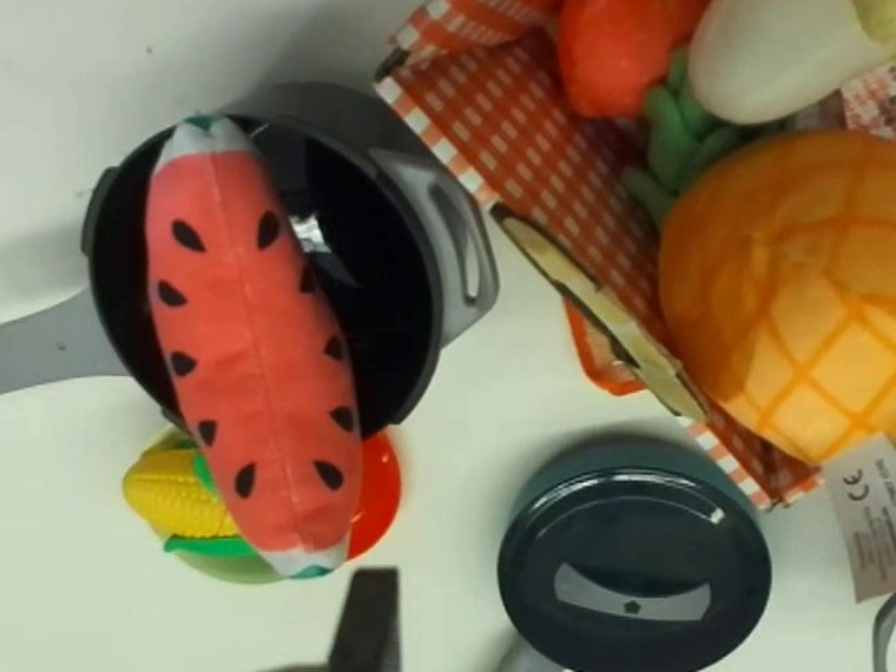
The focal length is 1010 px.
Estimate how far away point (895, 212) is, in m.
0.248
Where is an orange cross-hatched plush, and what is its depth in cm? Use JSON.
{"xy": [835, 270], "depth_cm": 24.7}
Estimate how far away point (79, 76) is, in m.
0.371
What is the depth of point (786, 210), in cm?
25.8
